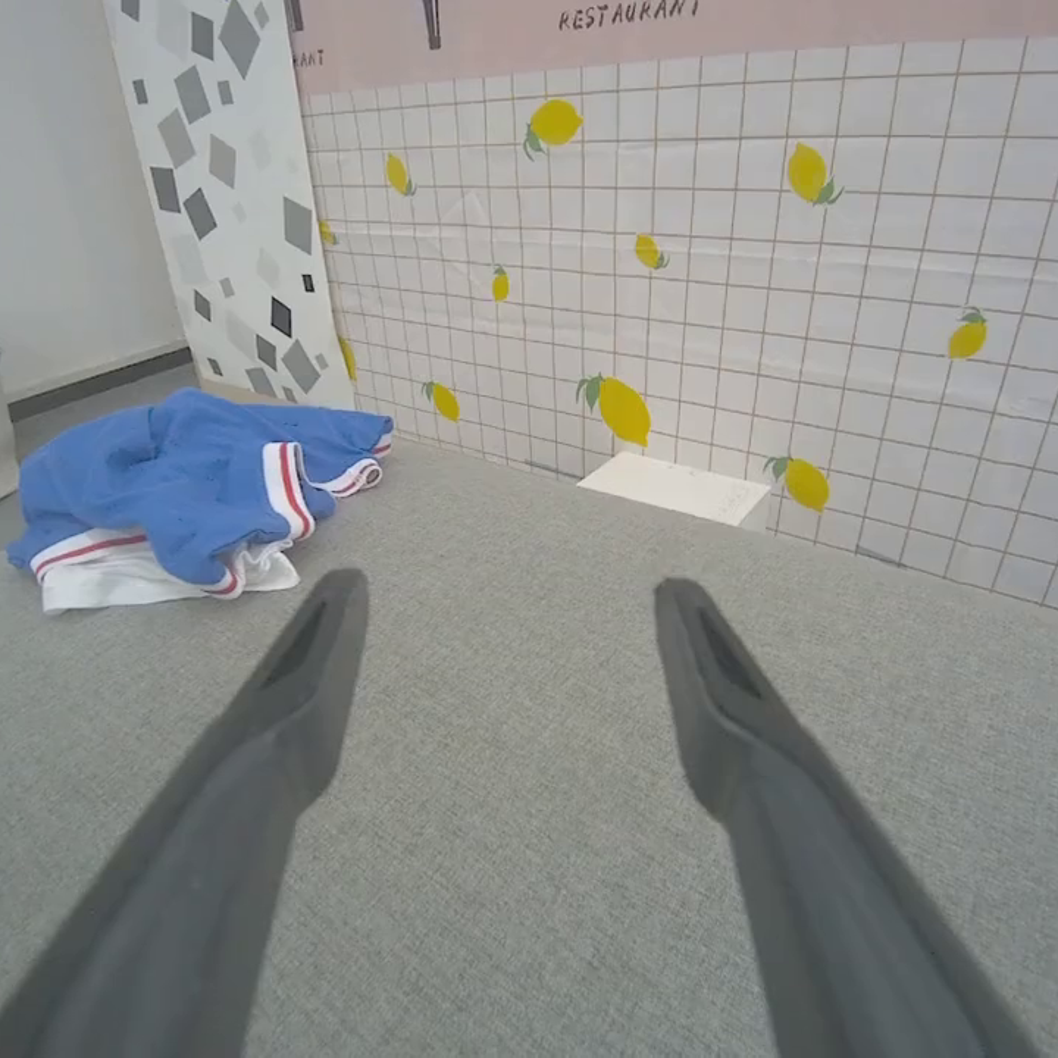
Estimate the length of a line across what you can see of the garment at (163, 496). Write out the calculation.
True size ≈ 21.8 cm
Opposite edges: (22, 508), (377, 480)
Apparent size = √((377 - 22)² + (508 - 480)²) = 356 px
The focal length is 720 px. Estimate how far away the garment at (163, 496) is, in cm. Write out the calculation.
Distance from the camera = focal length · true size / apparent size = 720 · 21.8 / 356 = 44.1 cm
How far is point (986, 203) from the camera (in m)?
0.66
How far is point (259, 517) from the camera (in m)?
0.39
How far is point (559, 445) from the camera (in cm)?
110.6
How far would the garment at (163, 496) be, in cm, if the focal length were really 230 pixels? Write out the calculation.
Distance from the camera = focal length · true size / apparent size = 230 · 21.8 / 356 = 14.1 cm
